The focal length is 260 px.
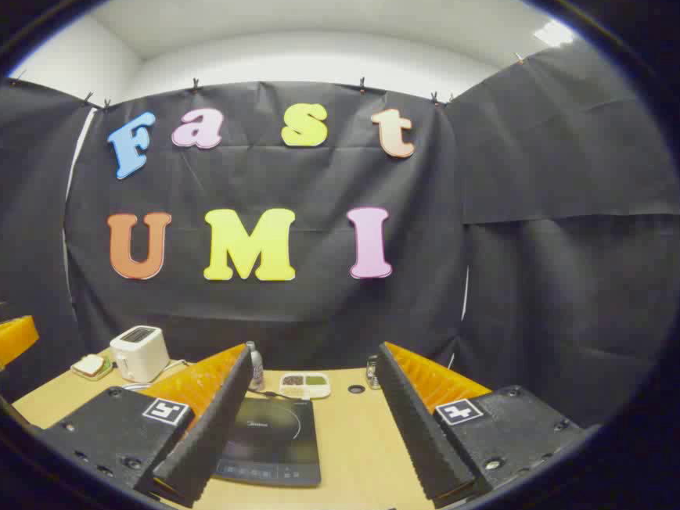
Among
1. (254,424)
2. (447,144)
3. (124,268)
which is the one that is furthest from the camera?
(447,144)

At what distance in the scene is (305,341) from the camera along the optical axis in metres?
0.992

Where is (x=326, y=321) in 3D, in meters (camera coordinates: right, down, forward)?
(-0.051, 0.314, 1.009)

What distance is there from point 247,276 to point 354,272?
0.430 meters

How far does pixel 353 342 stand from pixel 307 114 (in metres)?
1.198

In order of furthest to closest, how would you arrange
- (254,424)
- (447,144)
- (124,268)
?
(447,144) > (124,268) > (254,424)

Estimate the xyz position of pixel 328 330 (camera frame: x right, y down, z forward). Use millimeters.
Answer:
(-44, 358, 1010)

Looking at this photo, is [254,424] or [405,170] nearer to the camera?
[254,424]

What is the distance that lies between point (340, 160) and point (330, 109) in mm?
336

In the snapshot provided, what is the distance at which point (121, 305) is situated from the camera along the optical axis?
0.782 metres

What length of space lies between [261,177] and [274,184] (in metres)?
0.066

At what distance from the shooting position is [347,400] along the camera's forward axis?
0.666m

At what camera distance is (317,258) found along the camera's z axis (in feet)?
3.297

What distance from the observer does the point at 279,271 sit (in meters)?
0.983

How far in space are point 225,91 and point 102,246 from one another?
1050mm

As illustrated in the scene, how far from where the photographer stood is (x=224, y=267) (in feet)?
3.033

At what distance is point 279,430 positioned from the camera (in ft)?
1.518

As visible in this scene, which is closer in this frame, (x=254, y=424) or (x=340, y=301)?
(x=254, y=424)

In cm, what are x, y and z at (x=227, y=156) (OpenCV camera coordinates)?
(-47.4, -48.3, 92.9)

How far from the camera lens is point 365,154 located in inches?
40.82

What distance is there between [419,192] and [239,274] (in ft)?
2.889

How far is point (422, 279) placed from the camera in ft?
3.537

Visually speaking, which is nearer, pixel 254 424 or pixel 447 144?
pixel 254 424
